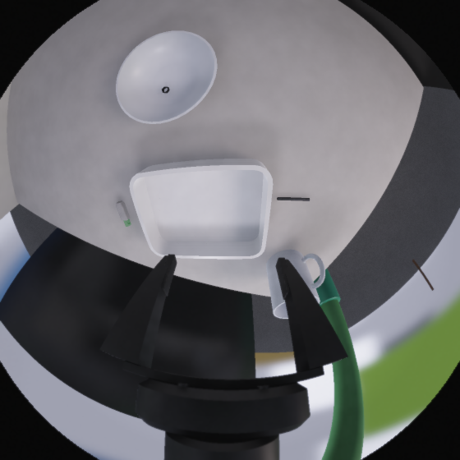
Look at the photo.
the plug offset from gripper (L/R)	left by 20 centimeters
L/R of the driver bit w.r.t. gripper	right
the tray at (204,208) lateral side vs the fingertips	left
